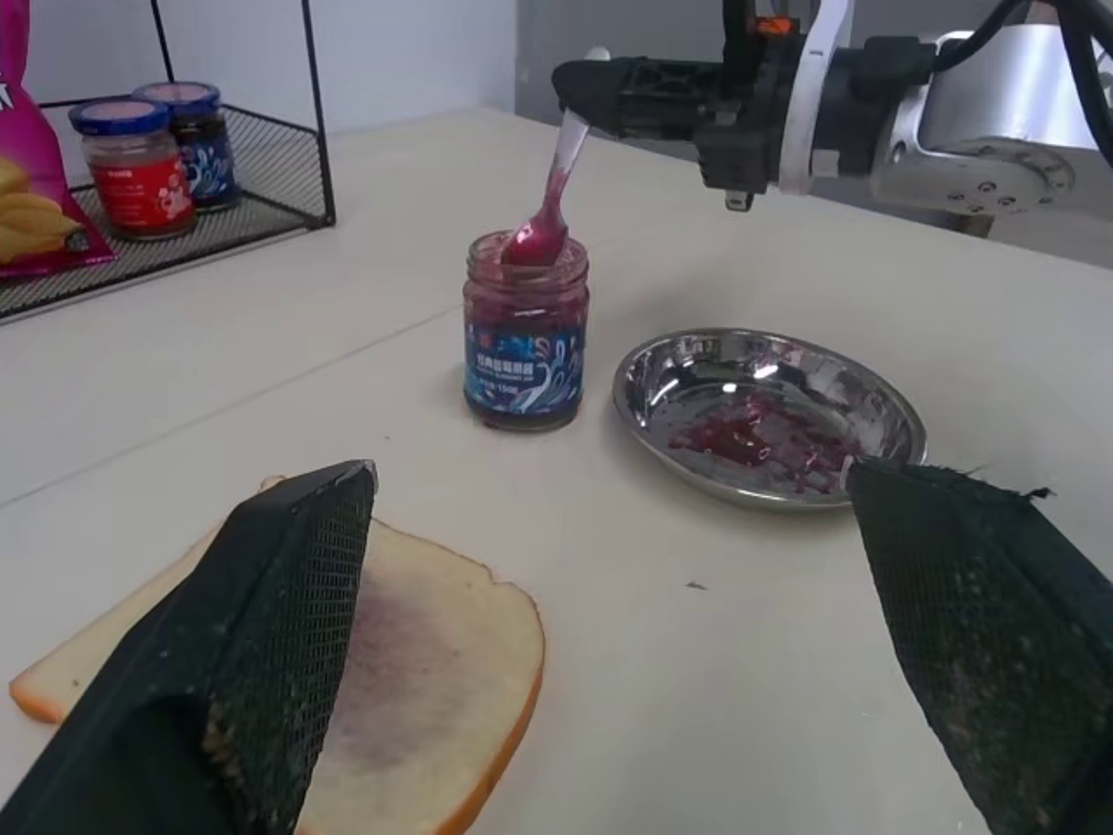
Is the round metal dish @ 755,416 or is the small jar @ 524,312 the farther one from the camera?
The round metal dish
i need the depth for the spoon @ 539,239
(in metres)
Roughly 0.295 metres
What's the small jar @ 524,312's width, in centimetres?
Roughly 5.3 centimetres
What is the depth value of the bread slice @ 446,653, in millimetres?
Roughly 212 millimetres
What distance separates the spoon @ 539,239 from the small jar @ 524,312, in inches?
Roughly 1.3 inches
